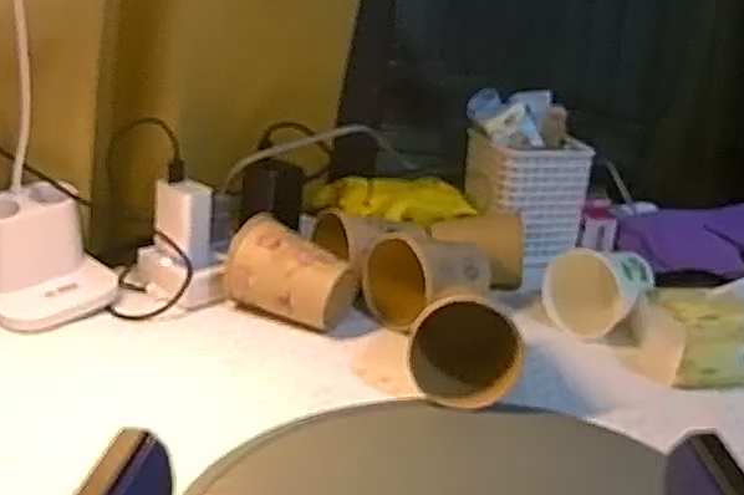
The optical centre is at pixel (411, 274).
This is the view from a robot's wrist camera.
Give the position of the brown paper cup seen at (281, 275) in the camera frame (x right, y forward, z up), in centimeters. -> (-9.3, 54.1, -1.9)
